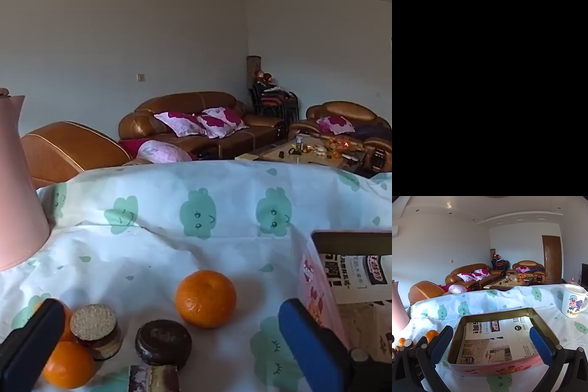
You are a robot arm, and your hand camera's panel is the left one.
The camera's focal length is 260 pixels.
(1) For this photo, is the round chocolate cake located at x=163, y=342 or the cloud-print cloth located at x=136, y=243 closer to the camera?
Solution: Between the round chocolate cake located at x=163, y=342 and the cloud-print cloth located at x=136, y=243, the one closer to the camera is the round chocolate cake.
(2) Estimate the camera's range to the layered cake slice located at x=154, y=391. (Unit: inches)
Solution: Seen from the camera, the layered cake slice located at x=154, y=391 lies at a depth of 4.7 inches.
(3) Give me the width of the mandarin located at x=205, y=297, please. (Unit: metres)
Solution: For the mandarin located at x=205, y=297, the width is 0.046 metres.
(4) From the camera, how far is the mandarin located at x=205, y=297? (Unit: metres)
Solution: The distance from the camera to the mandarin located at x=205, y=297 is 0.177 metres.
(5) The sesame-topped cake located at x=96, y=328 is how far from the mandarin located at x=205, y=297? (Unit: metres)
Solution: The segment joining the mandarin located at x=205, y=297 and the sesame-topped cake located at x=96, y=328 has a length of 0.079 metres.
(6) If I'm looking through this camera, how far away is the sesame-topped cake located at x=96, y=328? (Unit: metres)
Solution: Along the camera's viewing axis, the sesame-topped cake located at x=96, y=328 is 0.161 metres out.
